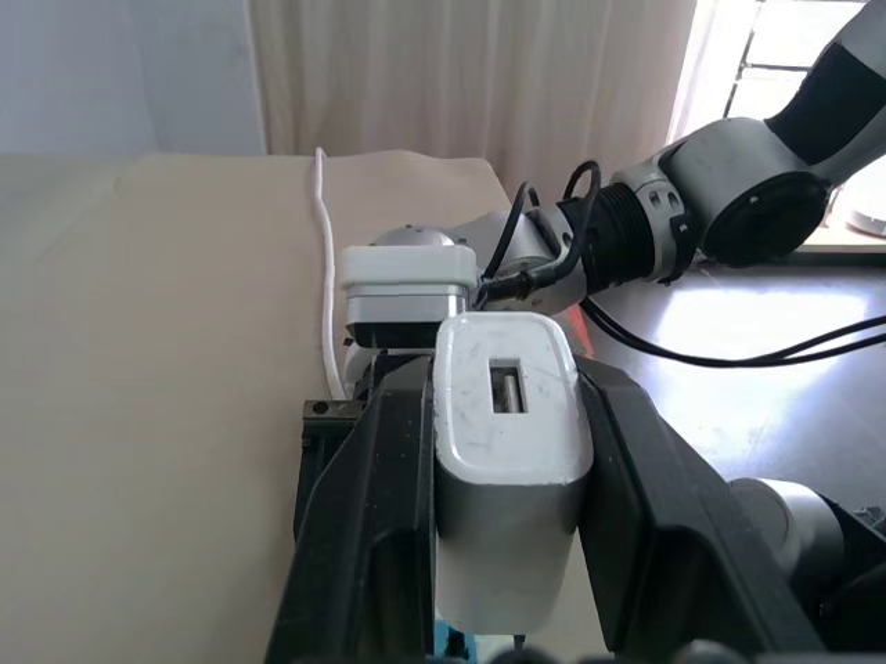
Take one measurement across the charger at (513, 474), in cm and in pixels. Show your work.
Real size: about 5.7 cm
Endpoints: (511, 311), (515, 633)
Size in the image = sqrt((515 - 511)^2 + (633 - 311)^2) = 322 px
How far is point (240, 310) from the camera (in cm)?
37.4
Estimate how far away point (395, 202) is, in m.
0.545
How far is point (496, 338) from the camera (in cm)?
8.8
